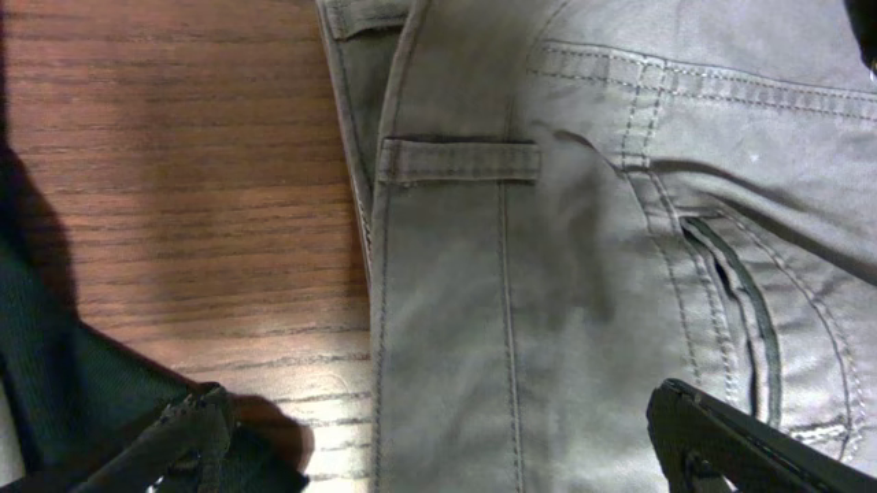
In the wrist camera image, what side-to-side and up-down translation aligns the tool tip with the grey cloth at pixel (613, 148) in cm?

right 5.2 centimeters; up 4.0 centimeters

What advance is still needed to bring the fingertips level with the grey cloth at pixel (613, 148) in cm?

6.2 centimeters

